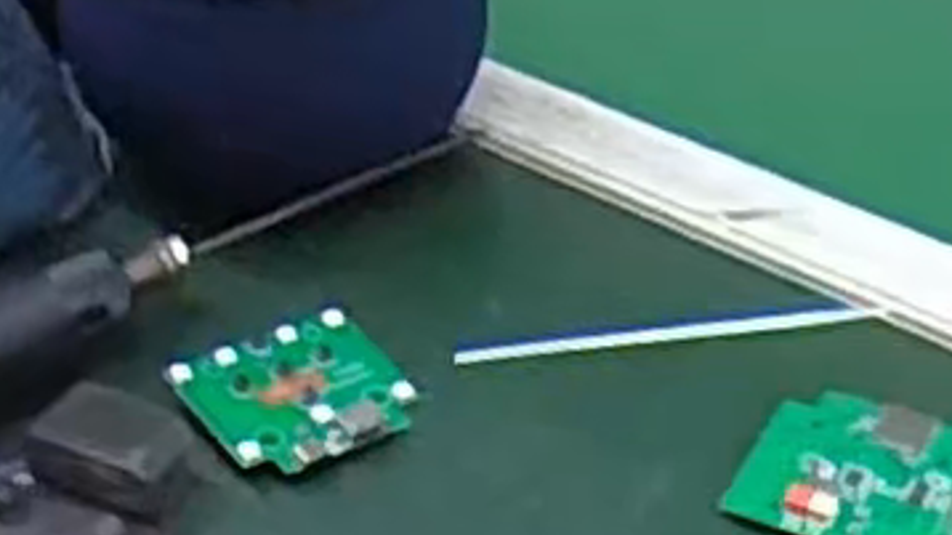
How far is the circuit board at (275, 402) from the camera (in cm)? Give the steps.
Edge pixels: (203, 430), (395, 361)
True span ≈ 5.8 cm
Apparent span = √((395 − 203)² + (430 − 361)²) = 204 px
Focal length ≈ 1840 px
Distance from the camera = focal length × true span / apparent span = 1840 × 5.8 / 204 = 52.3 cm
